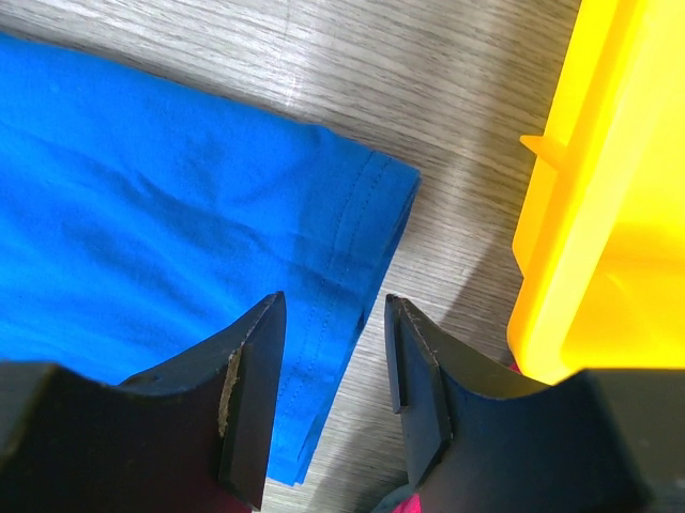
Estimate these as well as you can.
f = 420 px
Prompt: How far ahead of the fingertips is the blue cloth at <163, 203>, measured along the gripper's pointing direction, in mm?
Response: Something like 32 millimeters.

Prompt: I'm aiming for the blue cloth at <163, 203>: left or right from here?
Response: I'm going with left.

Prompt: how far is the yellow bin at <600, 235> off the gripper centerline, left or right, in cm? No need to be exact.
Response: 6 centimeters right.

